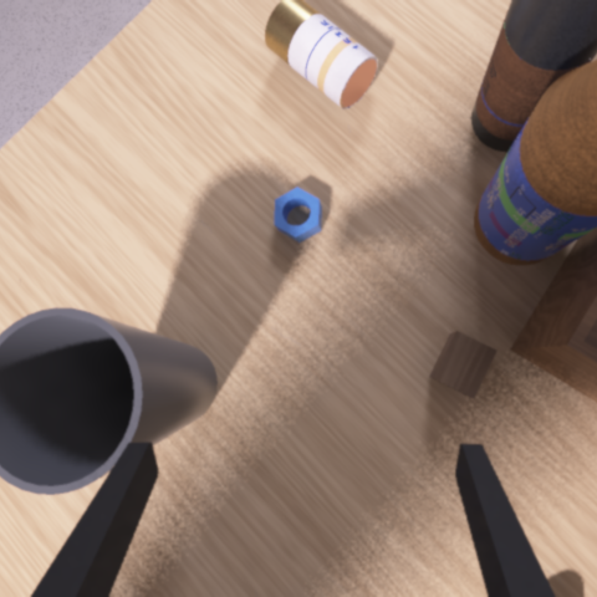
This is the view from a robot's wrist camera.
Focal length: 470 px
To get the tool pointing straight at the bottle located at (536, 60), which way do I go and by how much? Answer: 9.3 cm to the right and 11.1 cm up.
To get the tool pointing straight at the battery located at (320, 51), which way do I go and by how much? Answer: 0.1 cm to the right and 11.4 cm up.
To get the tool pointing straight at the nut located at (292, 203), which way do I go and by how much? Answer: 1.6 cm to the left and 3.5 cm up.
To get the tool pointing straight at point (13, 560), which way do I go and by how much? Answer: 17.8 cm to the left and 14.6 cm down.
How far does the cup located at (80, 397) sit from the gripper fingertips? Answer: 13.5 cm.
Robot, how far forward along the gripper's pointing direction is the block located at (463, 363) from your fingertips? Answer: About 8.4 cm along the axis.
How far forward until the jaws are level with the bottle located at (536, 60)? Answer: 10.9 cm in the pointing direction.
